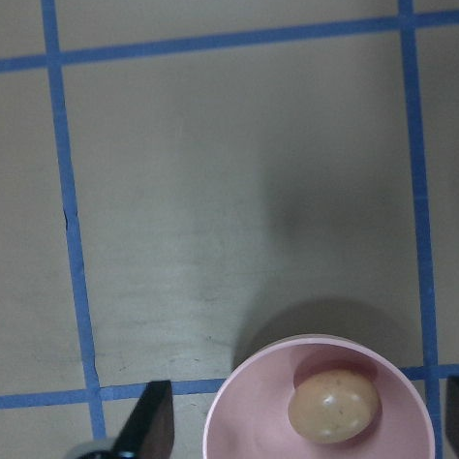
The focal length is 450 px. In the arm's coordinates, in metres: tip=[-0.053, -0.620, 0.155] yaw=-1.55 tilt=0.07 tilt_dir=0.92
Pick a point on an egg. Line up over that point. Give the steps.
Egg: pixel (333, 406)
Spot straight below the gripper: (301, 297)
Gap right in the picture ≈ 0.020 m
Gap up in the picture ≈ -0.062 m
Picture right, in the arm's axes = (cos(yaw), sin(yaw)) = (cos(-1.55), sin(-1.55)) = (0.021, -1.000)
Picture up, in the arm's axes = (-sin(yaw), cos(yaw)) = (1.000, 0.021)
Move = gap right × picture right + gap up × picture up = 0.020 × (0.021, -1.000) + (-0.062) × (1.000, 0.021) = (-0.062, -0.021) m
Goal = tip + move = (-0.053, -0.620) + (-0.062, -0.021) = (-0.115, -0.641) m
Length of the move = √((-0.062)² + (-0.021)²) = 0.065 m
Lined up before moving (within 0.02 m)? 0.065 ≥ 0.02, so no
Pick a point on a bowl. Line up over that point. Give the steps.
Bowl: pixel (247, 424)
Spot straight below the gripper: (301, 297)
Gap right in the picture ≈ -0.038 m
Gap up in the picture ≈ -0.085 m
Picture right, in the arm's axes = (cos(yaw), sin(yaw)) = (cos(-1.55), sin(-1.55)) = (0.021, -1.000)
Picture up, in the arm's axes = (-sin(yaw), cos(yaw)) = (1.000, 0.021)
Move = gap right × picture right + gap up × picture up = -0.038 × (0.021, -1.000) + (-0.085) × (1.000, 0.021) = (-0.086, 0.036) m
Goal = tip + move = (-0.053, -0.620) + (-0.086, 0.036) = (-0.139, -0.584) m
Length of the move = √((-0.086)² + 0.036²) = 0.093 m
Lined up before moving (within 0.02 m)? 0.093 ≥ 0.02, so no
